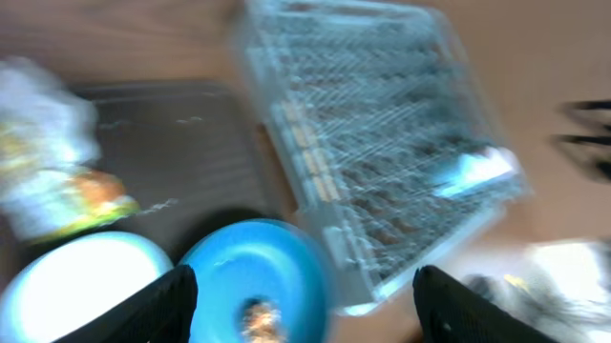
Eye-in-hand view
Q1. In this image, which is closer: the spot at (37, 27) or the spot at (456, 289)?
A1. The spot at (456, 289).

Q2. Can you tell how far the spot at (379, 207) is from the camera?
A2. 55.0 centimetres.

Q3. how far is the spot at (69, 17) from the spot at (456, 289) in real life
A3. 52.2 centimetres.

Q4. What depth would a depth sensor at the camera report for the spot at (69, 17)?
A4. 39.5 centimetres.

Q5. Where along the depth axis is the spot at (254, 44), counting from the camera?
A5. 44.9 centimetres.

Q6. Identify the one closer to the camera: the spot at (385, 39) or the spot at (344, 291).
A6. The spot at (344, 291).

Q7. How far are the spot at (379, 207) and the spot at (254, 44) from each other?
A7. 33.7 centimetres.

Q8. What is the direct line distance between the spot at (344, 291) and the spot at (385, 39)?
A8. 55.2 centimetres.

